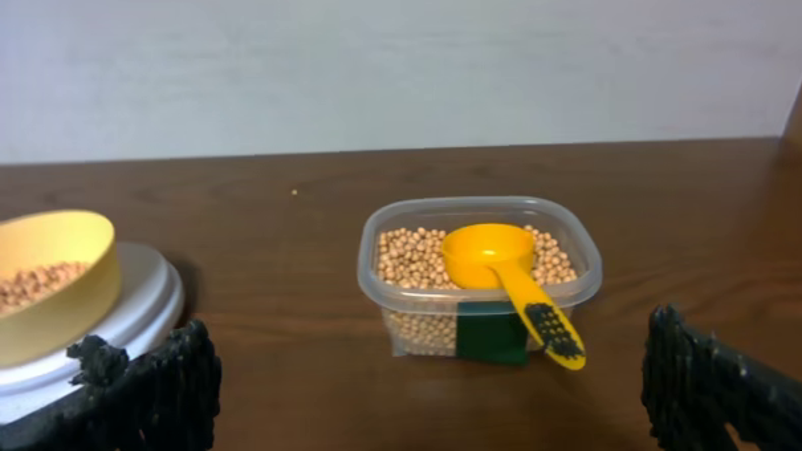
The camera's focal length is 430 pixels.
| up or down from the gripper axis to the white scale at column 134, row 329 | down |
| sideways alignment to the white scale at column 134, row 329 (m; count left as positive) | 0.197 |
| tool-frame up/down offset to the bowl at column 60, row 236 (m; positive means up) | -0.082 |
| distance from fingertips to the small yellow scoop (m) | 0.220 |
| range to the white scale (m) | 0.292 |
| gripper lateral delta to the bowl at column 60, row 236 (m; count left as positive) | 0.274 |
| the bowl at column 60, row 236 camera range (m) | 0.323 |
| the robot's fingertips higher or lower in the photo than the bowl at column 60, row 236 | lower |
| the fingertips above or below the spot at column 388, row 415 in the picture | above |
